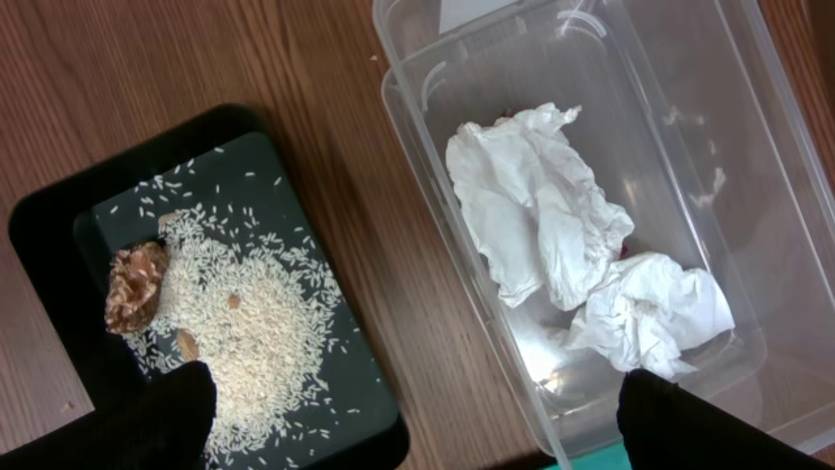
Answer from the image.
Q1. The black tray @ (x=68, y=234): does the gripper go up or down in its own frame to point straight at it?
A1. It's down.

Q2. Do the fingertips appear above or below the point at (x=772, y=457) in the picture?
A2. In the picture, the fingertips are above the point at (x=772, y=457).

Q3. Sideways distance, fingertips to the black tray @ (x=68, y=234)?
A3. 258 mm to the left or so.

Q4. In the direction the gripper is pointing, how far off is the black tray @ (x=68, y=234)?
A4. I'd say 206 mm.

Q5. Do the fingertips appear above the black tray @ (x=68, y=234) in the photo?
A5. No.

